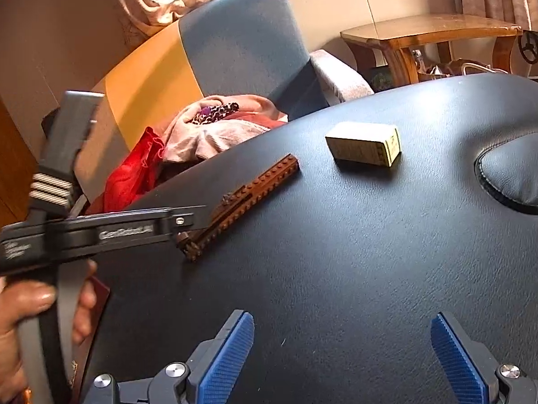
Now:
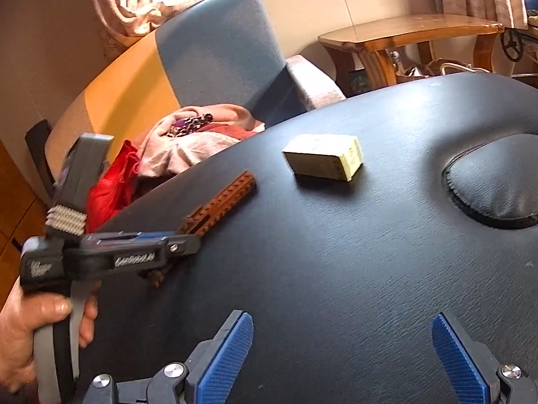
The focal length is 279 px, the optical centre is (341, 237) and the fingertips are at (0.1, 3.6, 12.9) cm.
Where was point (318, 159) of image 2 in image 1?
[361, 144]
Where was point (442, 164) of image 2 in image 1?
[473, 156]
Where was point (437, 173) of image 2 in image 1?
[469, 163]
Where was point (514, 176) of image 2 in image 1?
out of view
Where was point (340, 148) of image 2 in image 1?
[382, 135]
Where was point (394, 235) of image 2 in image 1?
[434, 215]
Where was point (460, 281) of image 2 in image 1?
[491, 259]
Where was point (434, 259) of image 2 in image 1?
[469, 238]
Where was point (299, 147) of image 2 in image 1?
[342, 133]
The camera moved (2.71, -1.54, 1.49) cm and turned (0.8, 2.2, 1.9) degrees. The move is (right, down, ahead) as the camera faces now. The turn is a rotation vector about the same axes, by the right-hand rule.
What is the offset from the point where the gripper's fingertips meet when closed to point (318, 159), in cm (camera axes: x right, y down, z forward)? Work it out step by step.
Match in image 1: (361, 144)
Lens distortion: small
With the camera's turn undone = (361, 144) rotated by (-0.8, -2.2, -1.9) degrees = (347, 148)
Parallax in x = 347 − 318 = 29 px
Pixels from centre = 347 − 341 = 6 px
Depth = (focal length × move right − pixels from centre × move ahead) ÷ parallax = (279 × 2.71 − 6 × 1.49) ÷ 29 = (756.09 − 8.94) ÷ 29 = 747.15 ÷ 29 = 25.8 cm
Right of the camera ≈ -2.2 cm
Down from the camera ≈ -7.4 cm
Offset = (right, down, depth) − fingertips = (-2.2, -7.4, 25.8) − (0.1, 3.6, 12.9) = (-2.3, -11.0, 12.9) cm
Between the fingers? no
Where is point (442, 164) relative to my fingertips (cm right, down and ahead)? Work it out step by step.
Match in image 1: (473, 156)
Lens distortion: too large to triangulate
Estimated depth ≈ 24.4 cm
Right of the camera ≈ 9.5 cm
Down from the camera ≈ -6.8 cm
Offset = (right, down, depth) − fingertips = (9.5, -6.8, 24.4) − (0.1, 3.6, 12.9) = (9.4, -10.4, 11.5) cm
Between the fingers? no
